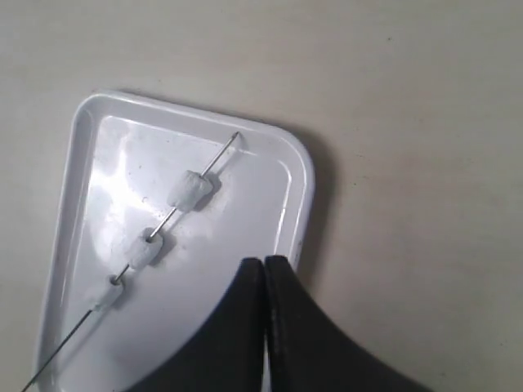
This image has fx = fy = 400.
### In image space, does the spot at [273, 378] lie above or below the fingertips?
below

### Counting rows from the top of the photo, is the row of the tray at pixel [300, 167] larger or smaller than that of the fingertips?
smaller

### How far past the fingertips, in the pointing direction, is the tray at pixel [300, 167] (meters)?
0.118 metres

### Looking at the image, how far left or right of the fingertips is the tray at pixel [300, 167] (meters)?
right by 0.023 metres

